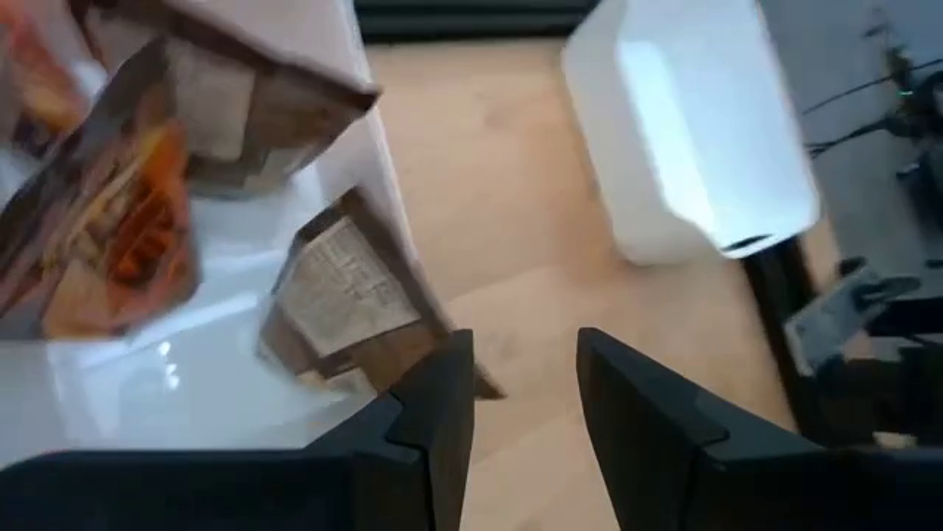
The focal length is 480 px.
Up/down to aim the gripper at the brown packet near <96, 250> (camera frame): up
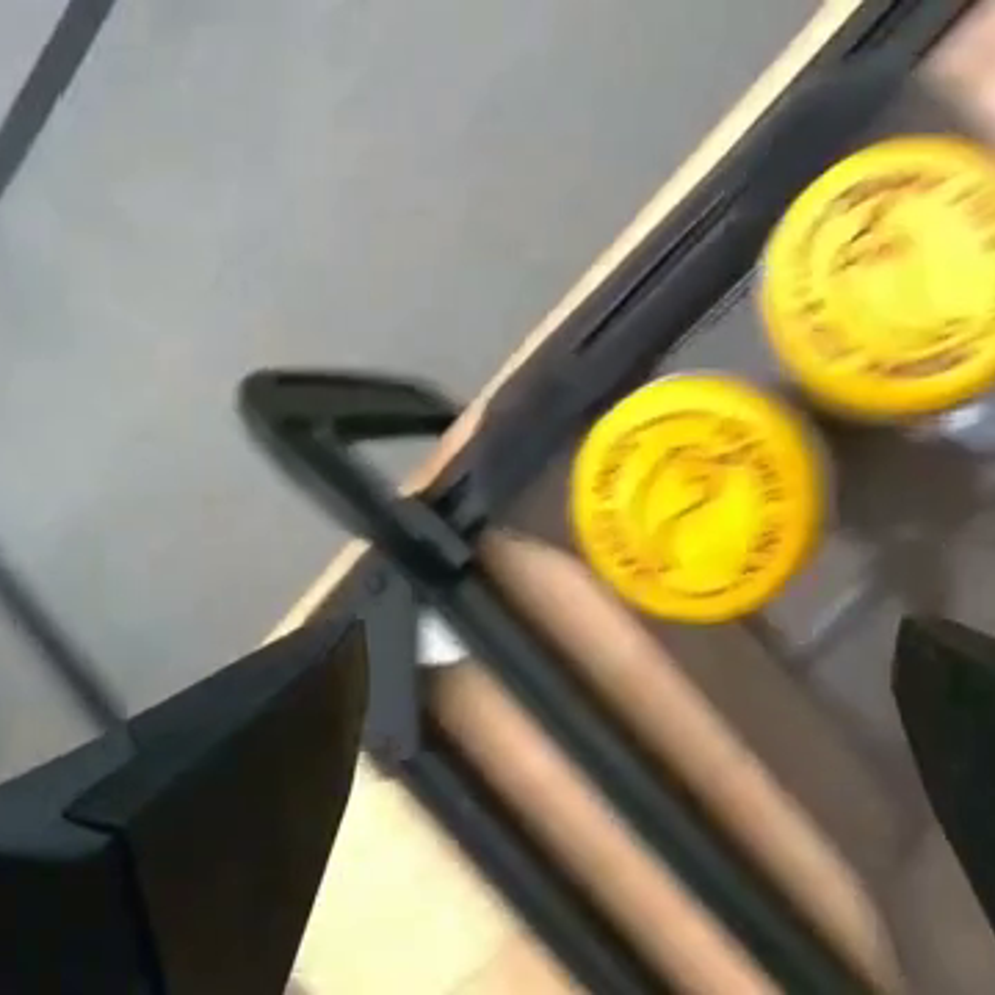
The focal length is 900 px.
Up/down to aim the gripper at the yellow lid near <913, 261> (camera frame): up
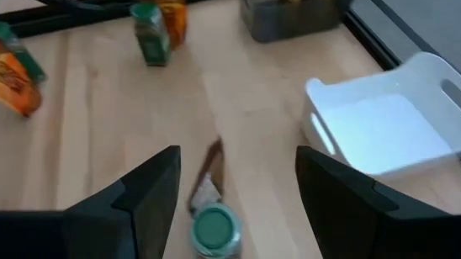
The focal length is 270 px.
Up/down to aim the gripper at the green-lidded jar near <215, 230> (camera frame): down
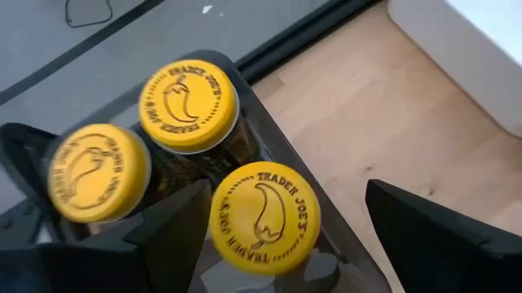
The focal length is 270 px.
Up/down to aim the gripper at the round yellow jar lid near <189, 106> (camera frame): up
